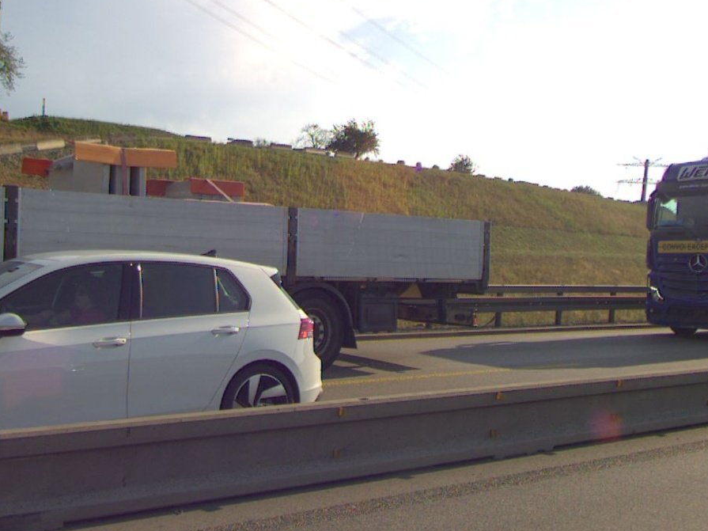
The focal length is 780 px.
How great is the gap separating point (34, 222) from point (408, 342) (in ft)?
23.5

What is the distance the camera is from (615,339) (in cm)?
1492

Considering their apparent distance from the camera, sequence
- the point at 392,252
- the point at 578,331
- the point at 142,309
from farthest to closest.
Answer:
1. the point at 578,331
2. the point at 392,252
3. the point at 142,309

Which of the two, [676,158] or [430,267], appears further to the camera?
[676,158]

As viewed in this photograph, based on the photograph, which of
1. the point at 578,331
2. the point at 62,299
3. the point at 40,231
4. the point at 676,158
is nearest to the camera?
the point at 62,299

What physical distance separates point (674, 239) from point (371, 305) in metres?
9.44

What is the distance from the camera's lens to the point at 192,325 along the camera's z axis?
18.0ft

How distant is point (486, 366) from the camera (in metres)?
10.7

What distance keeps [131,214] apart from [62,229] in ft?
2.56

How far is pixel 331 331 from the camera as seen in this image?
6327 millimetres

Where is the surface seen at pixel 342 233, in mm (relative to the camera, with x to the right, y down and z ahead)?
(-177, -383, 9906)

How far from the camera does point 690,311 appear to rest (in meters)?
16.8

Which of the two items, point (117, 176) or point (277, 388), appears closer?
point (277, 388)

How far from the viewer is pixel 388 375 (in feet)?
31.1

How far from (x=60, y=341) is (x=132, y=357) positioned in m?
0.51

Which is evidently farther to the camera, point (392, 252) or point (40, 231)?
point (392, 252)

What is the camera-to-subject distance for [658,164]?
17.9 m

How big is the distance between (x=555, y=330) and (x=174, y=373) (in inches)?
474

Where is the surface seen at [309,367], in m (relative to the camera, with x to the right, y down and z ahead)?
(-0.38, 0.79, 6.27)

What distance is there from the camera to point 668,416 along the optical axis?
7590 mm

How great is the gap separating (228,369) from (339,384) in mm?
1087

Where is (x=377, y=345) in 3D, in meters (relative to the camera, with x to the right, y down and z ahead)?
(0.33, 1.21, 12.55)

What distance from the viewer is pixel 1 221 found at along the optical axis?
7.29m
